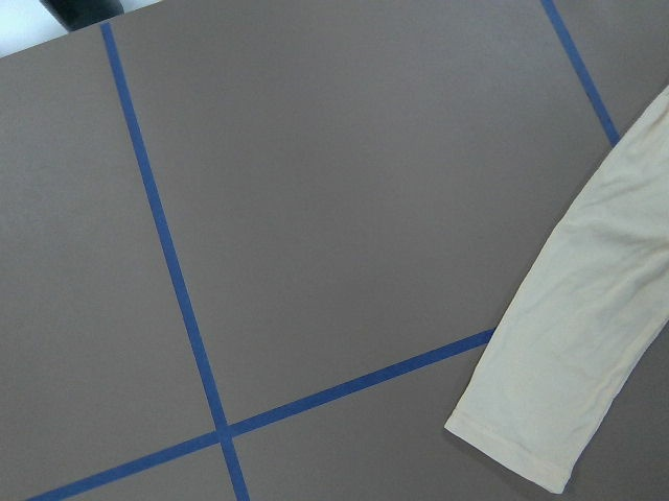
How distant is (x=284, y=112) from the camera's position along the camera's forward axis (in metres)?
0.442

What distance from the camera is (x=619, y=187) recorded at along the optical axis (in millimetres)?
417

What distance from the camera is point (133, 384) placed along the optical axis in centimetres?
40.5

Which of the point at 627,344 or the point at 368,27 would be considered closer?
the point at 627,344

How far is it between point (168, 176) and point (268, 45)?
15.4 centimetres

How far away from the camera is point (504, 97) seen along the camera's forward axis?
1.433ft

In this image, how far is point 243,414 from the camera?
1.304ft

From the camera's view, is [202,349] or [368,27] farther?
[368,27]

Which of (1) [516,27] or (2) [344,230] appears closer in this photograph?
(2) [344,230]

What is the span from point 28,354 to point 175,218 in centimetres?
16.8

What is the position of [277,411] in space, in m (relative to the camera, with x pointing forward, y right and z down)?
(0.397, -0.047, 0.129)

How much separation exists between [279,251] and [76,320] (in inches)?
7.21

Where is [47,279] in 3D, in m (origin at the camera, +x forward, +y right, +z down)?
(0.423, -0.251, 0.023)

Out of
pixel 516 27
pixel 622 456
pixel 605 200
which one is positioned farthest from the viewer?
pixel 516 27

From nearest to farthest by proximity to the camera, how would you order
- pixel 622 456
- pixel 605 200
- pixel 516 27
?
pixel 622 456, pixel 605 200, pixel 516 27

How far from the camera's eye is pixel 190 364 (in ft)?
1.331

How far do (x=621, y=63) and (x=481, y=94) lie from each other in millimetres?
131

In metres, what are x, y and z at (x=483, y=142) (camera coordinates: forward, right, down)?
(0.430, 0.131, -0.098)

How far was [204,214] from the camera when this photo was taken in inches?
16.86

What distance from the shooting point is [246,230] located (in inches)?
16.71

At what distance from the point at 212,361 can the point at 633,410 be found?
34.3cm

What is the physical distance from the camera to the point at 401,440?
38.9 centimetres

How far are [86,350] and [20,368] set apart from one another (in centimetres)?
5.9
